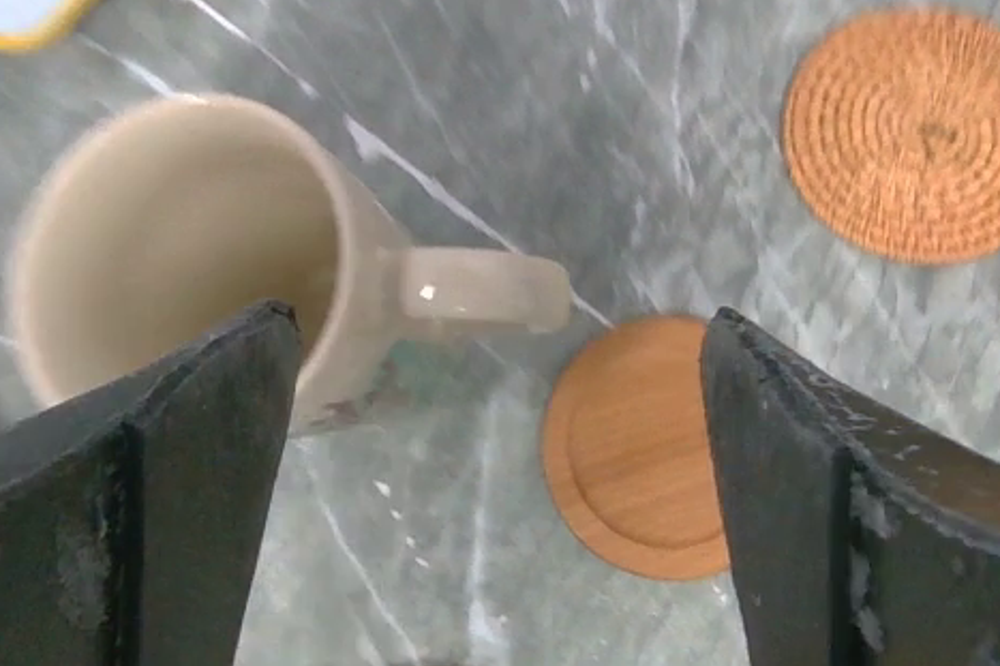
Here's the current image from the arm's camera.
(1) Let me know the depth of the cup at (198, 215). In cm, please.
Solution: 28.1 centimetres.
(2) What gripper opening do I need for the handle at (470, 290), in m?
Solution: I'd estimate 0.022 metres.
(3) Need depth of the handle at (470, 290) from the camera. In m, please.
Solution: The depth is 0.232 metres.
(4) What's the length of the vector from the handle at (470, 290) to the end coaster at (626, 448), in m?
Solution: Close to 0.125 metres.
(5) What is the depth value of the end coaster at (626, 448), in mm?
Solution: 328 millimetres, roughly.
